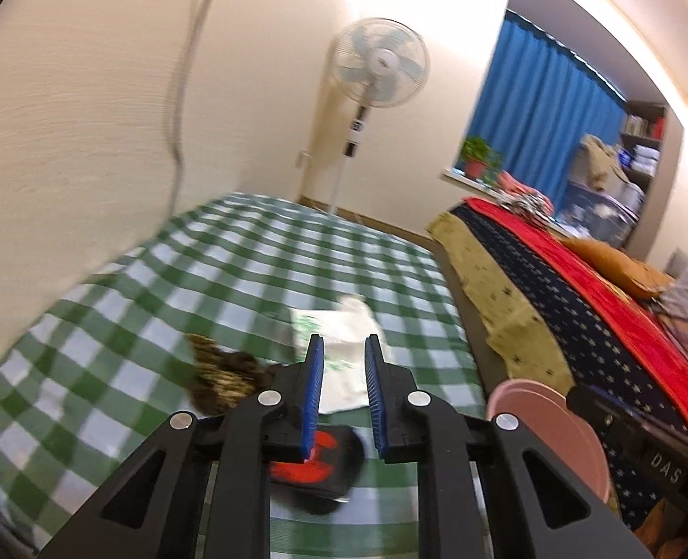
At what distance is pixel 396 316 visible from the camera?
377 mm

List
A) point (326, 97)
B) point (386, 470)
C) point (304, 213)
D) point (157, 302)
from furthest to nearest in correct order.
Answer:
point (326, 97), point (304, 213), point (157, 302), point (386, 470)

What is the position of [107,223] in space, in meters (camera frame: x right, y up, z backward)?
(-0.274, 0.063, -0.250)

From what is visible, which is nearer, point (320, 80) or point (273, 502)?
point (273, 502)

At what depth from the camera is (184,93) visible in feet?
0.954

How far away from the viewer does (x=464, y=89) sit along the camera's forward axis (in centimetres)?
125.5

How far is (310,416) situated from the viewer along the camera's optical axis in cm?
7.5

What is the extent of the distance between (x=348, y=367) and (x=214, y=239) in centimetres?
27.2

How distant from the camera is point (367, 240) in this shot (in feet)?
1.902

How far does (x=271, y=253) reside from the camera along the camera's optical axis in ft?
1.411

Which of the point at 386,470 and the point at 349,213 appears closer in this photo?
the point at 386,470

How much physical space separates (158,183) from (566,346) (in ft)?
2.325

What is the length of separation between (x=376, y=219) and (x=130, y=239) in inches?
57.66

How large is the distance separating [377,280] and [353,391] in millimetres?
228

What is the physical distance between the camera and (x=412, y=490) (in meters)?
0.175

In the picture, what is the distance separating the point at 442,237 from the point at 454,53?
42.34 inches

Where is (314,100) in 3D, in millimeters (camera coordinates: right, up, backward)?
(-127, 768, -1081)

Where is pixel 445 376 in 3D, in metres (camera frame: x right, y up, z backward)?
(0.114, -0.109, -0.299)

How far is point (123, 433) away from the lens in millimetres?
136

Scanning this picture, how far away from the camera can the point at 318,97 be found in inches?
44.42

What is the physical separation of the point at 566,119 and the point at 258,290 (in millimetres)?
2800

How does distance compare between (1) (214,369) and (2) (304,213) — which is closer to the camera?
(1) (214,369)

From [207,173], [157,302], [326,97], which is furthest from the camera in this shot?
[326,97]
